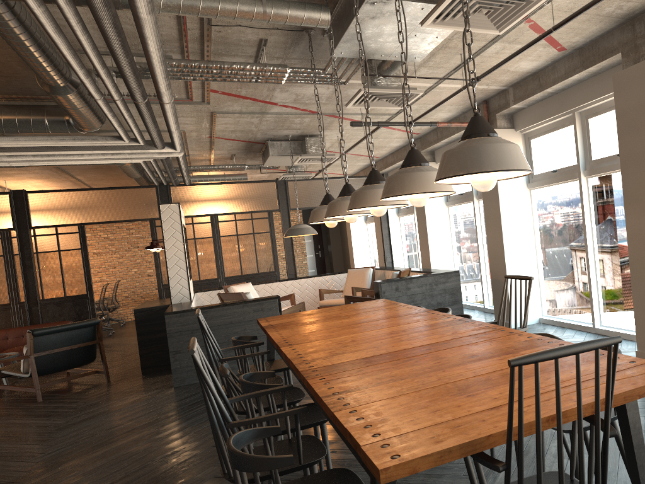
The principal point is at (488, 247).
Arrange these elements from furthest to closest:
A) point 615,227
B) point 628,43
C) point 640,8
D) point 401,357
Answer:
1. point 615,227
2. point 628,43
3. point 640,8
4. point 401,357

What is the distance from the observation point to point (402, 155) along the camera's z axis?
33.9 ft

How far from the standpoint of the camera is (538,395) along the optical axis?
1.40 meters

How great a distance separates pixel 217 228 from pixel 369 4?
8.73m

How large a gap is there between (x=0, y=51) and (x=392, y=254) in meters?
7.56

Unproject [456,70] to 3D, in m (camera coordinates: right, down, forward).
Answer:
(-0.35, -1.90, 5.65)

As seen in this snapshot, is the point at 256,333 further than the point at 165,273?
No

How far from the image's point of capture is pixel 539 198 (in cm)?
710

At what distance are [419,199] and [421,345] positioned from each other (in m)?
0.82

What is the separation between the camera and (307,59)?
4860 millimetres

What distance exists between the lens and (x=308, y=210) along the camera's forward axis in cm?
1748

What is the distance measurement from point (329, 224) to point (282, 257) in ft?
37.3

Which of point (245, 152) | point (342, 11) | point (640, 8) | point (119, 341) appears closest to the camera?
point (342, 11)

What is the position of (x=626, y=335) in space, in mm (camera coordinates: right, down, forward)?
(1513, 968, 5746)

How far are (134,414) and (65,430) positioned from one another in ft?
1.63

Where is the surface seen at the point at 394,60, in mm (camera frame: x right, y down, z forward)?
(-798, -1577, 4418)

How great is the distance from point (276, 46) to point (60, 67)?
4.96ft

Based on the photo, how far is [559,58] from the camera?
18.5 ft

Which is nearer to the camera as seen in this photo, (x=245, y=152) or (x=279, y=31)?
(x=279, y=31)

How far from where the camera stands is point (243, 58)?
4.67 metres

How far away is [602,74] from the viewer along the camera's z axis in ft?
18.1

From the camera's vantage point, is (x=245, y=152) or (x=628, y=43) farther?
(x=245, y=152)

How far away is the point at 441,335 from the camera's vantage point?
2.99 meters
